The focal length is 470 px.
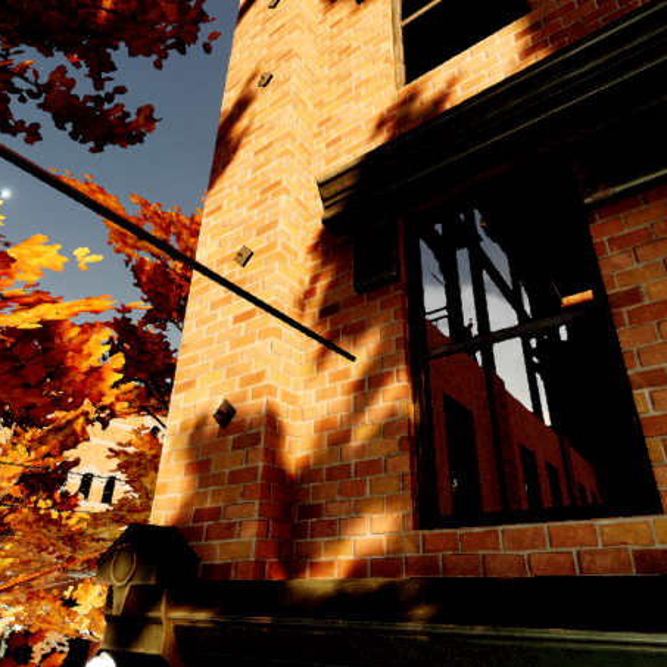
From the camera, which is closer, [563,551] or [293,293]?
[563,551]

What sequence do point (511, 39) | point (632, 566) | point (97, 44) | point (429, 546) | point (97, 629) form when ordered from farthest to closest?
point (97, 629), point (97, 44), point (511, 39), point (429, 546), point (632, 566)

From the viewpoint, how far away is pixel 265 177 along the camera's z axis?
3630 mm

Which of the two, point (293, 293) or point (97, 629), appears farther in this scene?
point (97, 629)

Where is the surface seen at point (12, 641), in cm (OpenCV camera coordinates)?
(-121, 117, 185)

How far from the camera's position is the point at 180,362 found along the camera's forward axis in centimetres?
337

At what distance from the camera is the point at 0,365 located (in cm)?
245

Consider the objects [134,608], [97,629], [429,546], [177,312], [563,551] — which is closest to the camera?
[563,551]

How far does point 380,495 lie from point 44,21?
3.77 meters

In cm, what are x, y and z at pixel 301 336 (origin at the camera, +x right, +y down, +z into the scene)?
(-20, 3, 310)

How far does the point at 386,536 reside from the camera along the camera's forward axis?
2.19m

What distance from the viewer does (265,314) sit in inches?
118

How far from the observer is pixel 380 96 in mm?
3579

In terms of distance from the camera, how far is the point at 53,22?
11.0 ft

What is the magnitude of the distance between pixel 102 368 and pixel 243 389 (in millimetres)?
809

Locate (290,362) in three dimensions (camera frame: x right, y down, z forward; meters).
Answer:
(-0.25, 0.19, 2.94)

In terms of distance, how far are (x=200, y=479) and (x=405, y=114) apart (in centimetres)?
275

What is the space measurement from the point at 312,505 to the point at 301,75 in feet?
11.3

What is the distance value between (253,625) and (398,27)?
14.2 feet

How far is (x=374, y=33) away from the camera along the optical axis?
396 centimetres

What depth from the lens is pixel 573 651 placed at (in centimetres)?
131

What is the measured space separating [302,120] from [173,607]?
3.47 metres

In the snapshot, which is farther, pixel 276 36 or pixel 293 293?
pixel 276 36
